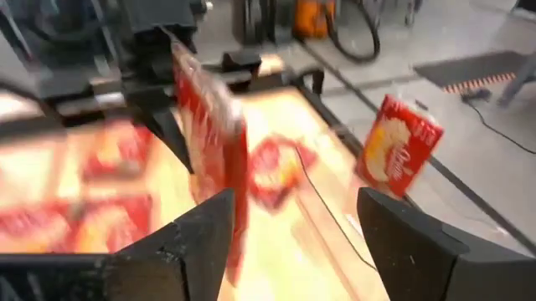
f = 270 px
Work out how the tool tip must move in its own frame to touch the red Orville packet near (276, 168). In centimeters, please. 0.3 cm right, 14.6 cm down, 35.6 cm forward.
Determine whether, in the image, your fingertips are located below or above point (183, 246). Above.
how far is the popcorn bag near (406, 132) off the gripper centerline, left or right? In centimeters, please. 18.9 cm right.
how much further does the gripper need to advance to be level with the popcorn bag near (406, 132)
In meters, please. 0.281 m.
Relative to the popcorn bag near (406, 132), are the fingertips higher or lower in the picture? Lower.
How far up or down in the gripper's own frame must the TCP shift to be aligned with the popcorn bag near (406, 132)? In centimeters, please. 5.5 cm down.
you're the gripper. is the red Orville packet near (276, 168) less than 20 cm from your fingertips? No.
